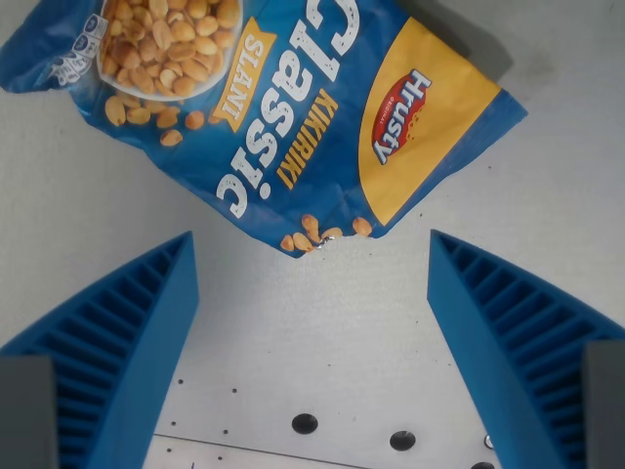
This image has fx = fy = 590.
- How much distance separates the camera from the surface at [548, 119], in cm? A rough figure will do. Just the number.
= 32
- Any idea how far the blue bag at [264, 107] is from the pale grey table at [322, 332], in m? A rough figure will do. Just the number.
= 0.15
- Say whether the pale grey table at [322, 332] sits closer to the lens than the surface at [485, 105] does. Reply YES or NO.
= NO
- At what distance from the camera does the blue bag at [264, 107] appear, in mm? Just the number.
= 303
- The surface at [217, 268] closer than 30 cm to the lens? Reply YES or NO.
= NO
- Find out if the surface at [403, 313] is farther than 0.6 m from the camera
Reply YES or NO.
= NO
